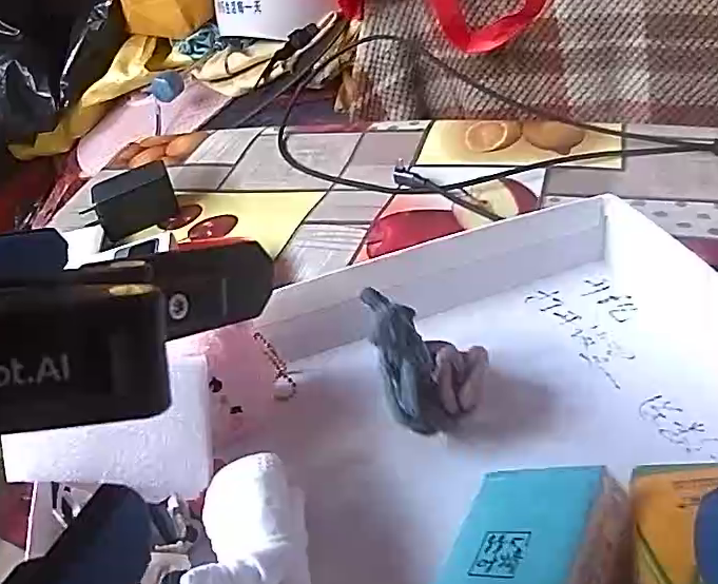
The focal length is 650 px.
> So how far is the yellow tissue pack seen at <673, 536> from pixel <181, 54>, in centimetres? Round it.
87 centimetres
> Is it the case that pixel <447, 72> lies farther from the camera than the yellow tissue pack seen at <673, 536>? Yes or no?
Yes
> Which one is less deep in the scene, pixel <88, 328> or pixel <544, 56>?
Pixel <88, 328>
